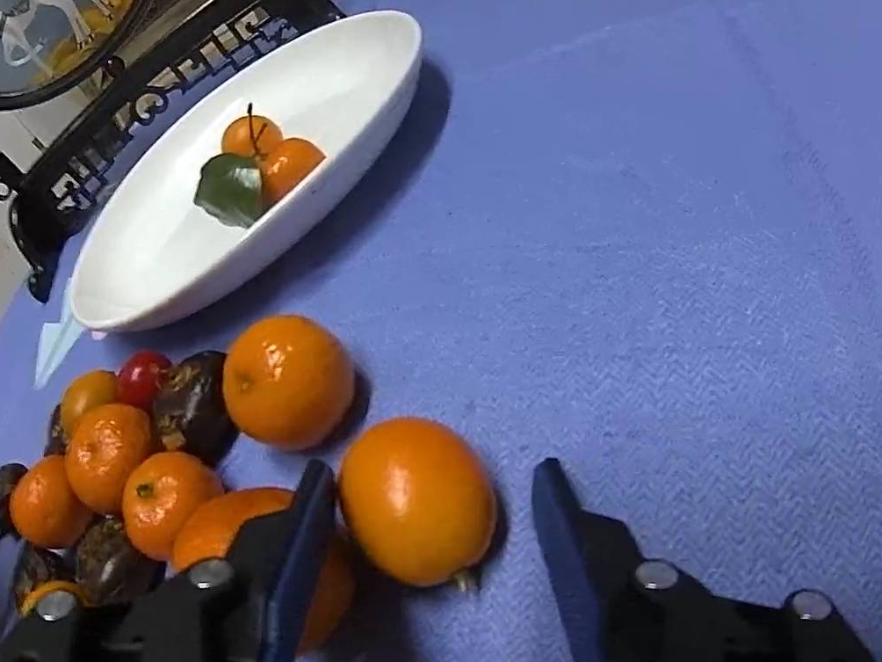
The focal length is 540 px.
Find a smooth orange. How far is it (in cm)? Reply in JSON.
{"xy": [419, 500], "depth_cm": 10.8}
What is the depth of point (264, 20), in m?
0.414
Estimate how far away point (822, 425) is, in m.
0.098
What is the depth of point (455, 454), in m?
0.116
